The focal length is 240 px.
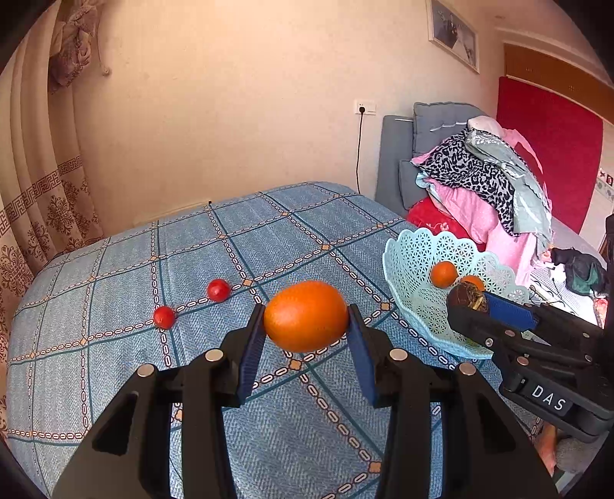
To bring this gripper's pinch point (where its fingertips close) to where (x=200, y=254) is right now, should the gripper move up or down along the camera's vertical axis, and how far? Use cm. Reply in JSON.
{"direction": "up", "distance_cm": 3.1}

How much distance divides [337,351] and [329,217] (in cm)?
25.1

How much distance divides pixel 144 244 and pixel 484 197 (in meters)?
1.38

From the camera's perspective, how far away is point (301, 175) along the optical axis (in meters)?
1.29

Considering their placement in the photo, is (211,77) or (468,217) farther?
(468,217)

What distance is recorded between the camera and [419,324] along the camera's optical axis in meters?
0.18

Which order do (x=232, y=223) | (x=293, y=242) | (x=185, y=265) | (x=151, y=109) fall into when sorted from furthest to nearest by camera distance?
1. (x=151, y=109)
2. (x=232, y=223)
3. (x=293, y=242)
4. (x=185, y=265)

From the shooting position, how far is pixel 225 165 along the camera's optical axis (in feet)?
3.43

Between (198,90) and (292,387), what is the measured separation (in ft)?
3.67

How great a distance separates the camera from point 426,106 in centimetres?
115.4

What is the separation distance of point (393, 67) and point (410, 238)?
1531mm

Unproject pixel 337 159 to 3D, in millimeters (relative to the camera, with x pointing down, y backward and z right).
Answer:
(-557, -1346, 201)

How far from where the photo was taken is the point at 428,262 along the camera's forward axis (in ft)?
1.01

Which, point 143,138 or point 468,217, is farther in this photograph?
point 468,217

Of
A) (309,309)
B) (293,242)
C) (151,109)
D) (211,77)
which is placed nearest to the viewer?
(309,309)

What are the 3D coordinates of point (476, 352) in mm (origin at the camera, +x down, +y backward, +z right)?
(82, -142, 141)

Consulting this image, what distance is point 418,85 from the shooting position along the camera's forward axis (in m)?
1.29

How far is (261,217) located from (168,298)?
9.29 inches

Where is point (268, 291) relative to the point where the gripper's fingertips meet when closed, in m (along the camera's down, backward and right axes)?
(0.015, -0.162, -0.045)

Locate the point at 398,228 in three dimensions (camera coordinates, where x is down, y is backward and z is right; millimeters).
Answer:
(-43, -407, 171)

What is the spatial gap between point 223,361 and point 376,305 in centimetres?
22.8

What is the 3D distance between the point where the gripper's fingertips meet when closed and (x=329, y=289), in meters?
0.03

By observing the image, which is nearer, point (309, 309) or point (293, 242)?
point (309, 309)

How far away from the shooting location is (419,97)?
4.443 feet

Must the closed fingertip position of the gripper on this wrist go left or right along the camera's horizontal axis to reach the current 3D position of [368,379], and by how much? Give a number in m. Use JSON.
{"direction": "right", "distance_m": 0.023}

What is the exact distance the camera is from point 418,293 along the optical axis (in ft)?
0.91

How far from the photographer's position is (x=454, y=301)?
13.8cm
